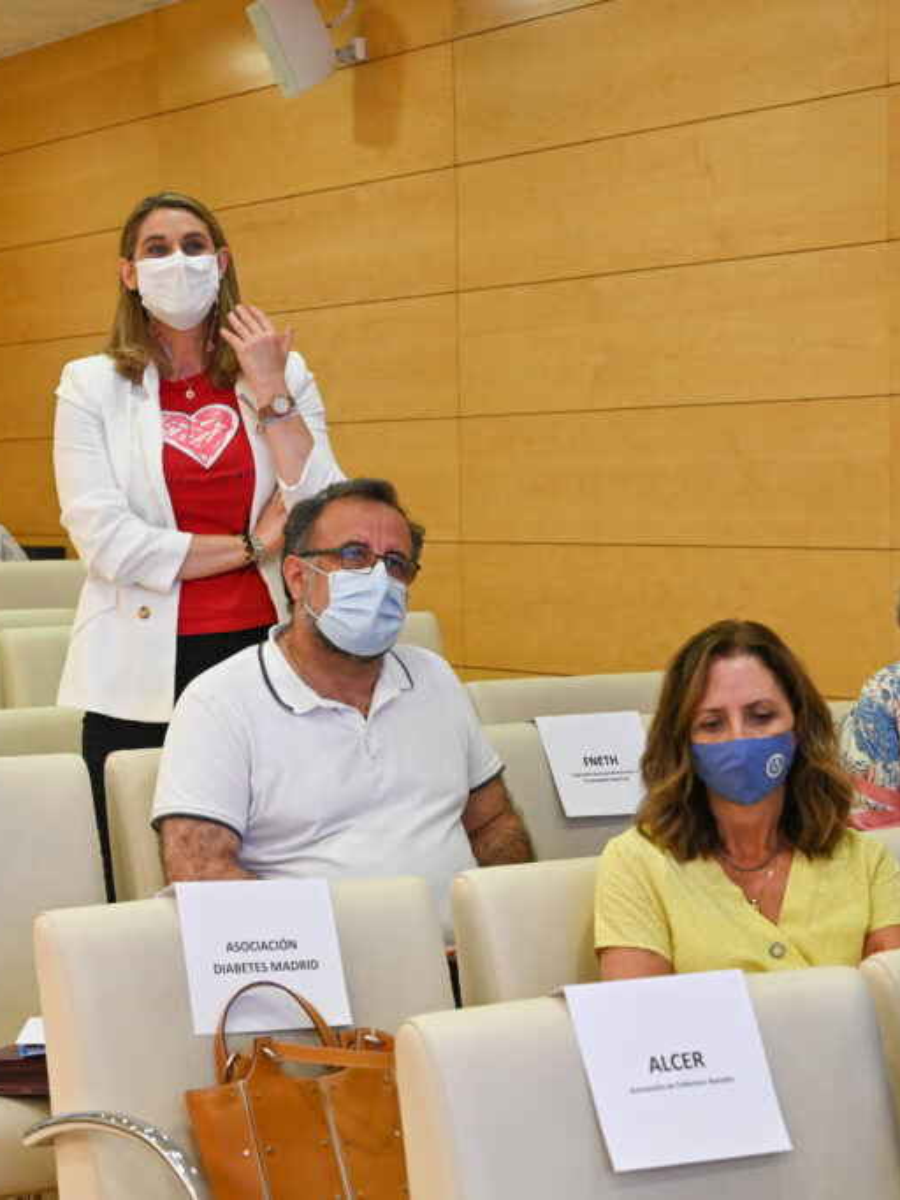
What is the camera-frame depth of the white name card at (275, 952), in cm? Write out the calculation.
Opposite edges: (182, 956), (341, 956)
Actual size across the view ≈ 19.7 cm
Size in pixels = 341 - 182 = 159 px
Focal length ≈ 2020 px
Distance from the camera = focal length * actual size / size in pixels = 2020 * 19.7 / 159 = 250.3 cm
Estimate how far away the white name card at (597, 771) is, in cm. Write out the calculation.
Opposite edges: (538, 733), (647, 733)
Actual size across the view ≈ 20.3 cm
Size in pixels = 647 - 538 = 109 px
Distance from the camera = focal length * actual size / size in pixels = 2020 * 20.3 / 109 = 376.2 cm
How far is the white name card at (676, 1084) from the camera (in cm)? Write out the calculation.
Opposite edges: (651, 978), (702, 1163)
Actual size across the view ≈ 19.0 cm
Size in pixels = sqrt((702 - 651)^2 + (1163 - 978)^2) = 192 px
Distance from the camera = focal length * actual size / size in pixels = 2020 * 19.0 / 192 = 199.9 cm
